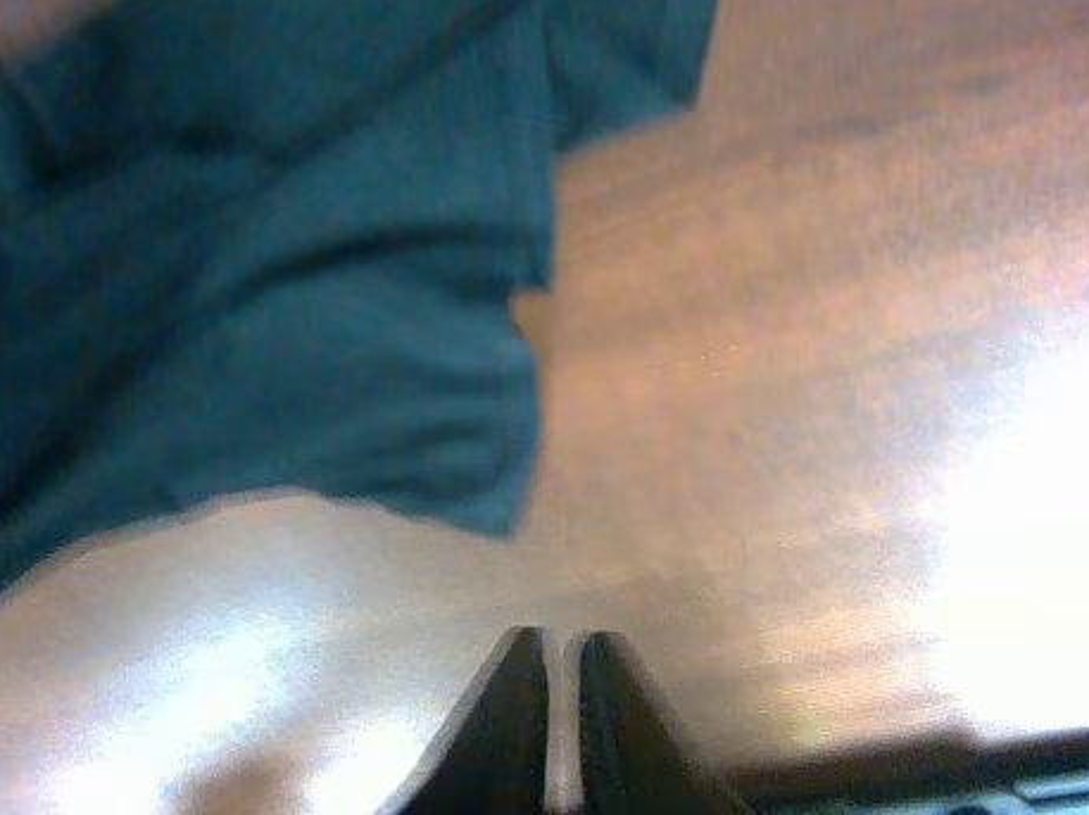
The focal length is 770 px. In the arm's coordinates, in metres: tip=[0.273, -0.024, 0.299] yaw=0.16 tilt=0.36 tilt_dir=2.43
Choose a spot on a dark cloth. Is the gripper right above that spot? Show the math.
Dark cloth: pixel (179, 236)
Spot straight below the gripper: (710, 364)
Offset right in the image ≈ -0.314 m
Offset up in the image ≈ 0.066 m
Image right, in the arm's axes = (cos(yaw), sin(yaw)) = (cos(0.16), sin(0.16)) = (0.987, 0.159)
Image up, in the arm's axes = (-sin(yaw), cos(yaw)) = (-0.159, 0.987)
Move = offset right · image right + offset up · image up = -0.314 · (0.987, 0.159) + 0.066 · (-0.159, 0.987) = (-0.320, 0.015) m
Goal = tip + move = (0.273, -0.024) + (-0.320, 0.015) = (-0.047, -0.009) m
Length of the move = √((-0.320)² + 0.015²) = 0.320 m
Lined up (within 0.02 m)? 0.320 ≥ 0.02, so no
